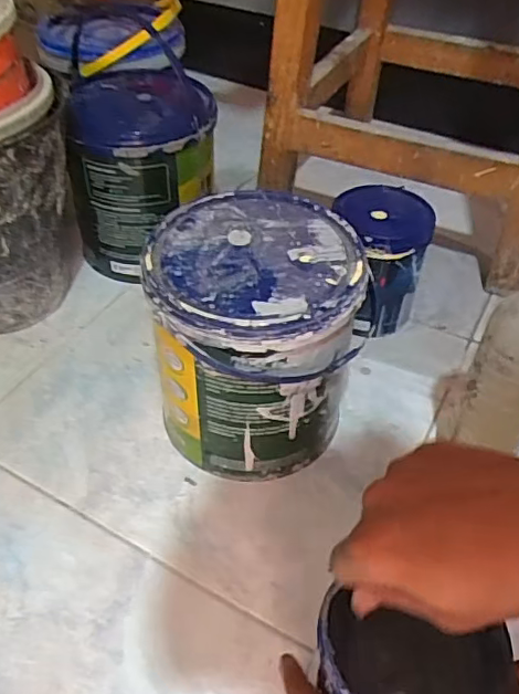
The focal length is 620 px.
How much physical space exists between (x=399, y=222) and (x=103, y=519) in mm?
407

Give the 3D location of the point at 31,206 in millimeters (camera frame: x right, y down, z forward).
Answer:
(-224, -139, 603)

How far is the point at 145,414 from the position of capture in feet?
2.060

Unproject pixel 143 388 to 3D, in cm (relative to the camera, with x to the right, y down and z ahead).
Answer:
(-12.3, 4.4, 65.4)

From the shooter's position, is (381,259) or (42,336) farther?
(42,336)

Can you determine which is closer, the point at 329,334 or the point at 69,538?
the point at 329,334

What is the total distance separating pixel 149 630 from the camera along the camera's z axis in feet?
1.586

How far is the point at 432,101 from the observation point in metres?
1.007

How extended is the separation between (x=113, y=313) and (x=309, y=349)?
348mm

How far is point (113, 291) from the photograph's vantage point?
766 millimetres

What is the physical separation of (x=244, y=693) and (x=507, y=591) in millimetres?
258

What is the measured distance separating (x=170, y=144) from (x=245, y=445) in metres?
0.333

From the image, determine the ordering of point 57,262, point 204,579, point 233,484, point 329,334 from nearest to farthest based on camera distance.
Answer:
point 329,334, point 204,579, point 233,484, point 57,262

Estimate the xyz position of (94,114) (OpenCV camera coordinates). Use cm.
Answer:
(-18.5, -26.0, 68.3)

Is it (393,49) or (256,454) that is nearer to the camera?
(256,454)

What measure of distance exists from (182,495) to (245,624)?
4.99 inches

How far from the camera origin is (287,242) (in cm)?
50.8

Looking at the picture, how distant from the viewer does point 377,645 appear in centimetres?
42.4

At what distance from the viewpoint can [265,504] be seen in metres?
0.560

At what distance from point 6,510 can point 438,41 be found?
2.808 feet

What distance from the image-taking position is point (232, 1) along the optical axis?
3.968ft

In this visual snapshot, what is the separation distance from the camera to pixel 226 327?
1.444 ft

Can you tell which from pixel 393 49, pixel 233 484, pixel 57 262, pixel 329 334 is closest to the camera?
pixel 329 334
